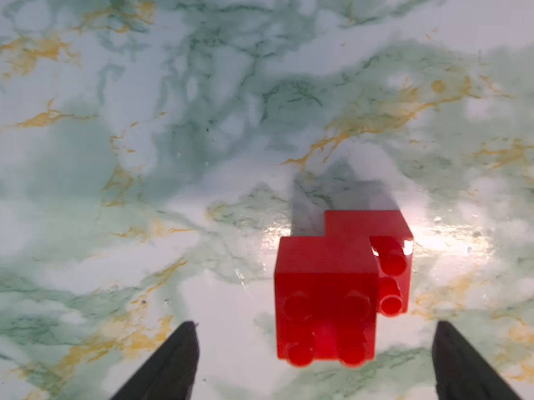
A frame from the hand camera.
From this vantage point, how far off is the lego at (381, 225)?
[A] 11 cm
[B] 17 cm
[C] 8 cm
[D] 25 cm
[A]
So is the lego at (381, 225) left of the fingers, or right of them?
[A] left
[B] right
[B]
